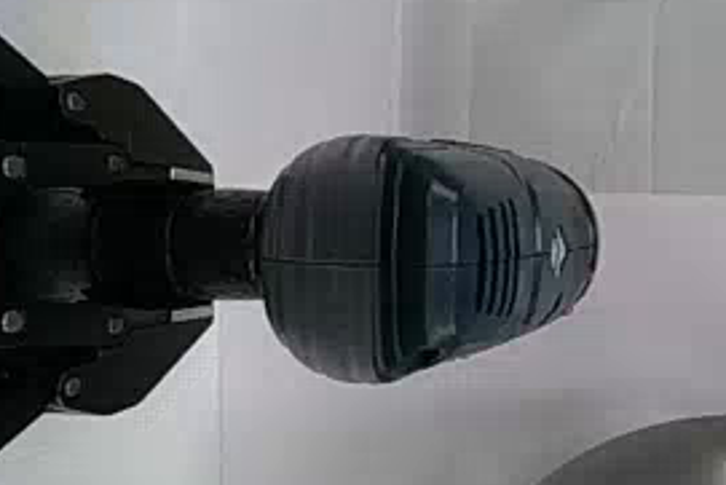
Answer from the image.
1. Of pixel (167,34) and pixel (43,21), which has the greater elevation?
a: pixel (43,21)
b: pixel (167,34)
a
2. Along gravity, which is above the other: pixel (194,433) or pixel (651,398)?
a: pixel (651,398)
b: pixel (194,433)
b
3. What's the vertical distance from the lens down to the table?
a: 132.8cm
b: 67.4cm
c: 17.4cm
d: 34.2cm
d
